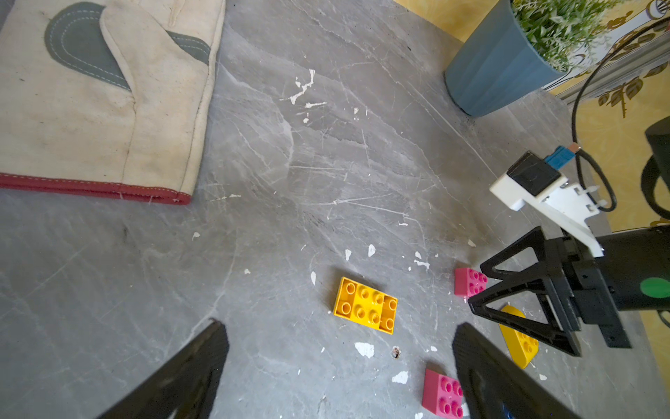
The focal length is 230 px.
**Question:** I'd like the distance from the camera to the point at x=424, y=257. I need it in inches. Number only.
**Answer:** 11

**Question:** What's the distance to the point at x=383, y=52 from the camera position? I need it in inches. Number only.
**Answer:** 14

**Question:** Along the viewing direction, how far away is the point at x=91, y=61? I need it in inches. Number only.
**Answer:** 7

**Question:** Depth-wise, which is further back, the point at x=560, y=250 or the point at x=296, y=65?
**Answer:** point at x=296, y=65

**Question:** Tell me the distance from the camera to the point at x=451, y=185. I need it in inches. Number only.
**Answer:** 14

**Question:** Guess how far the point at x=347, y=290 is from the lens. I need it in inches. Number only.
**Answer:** 8

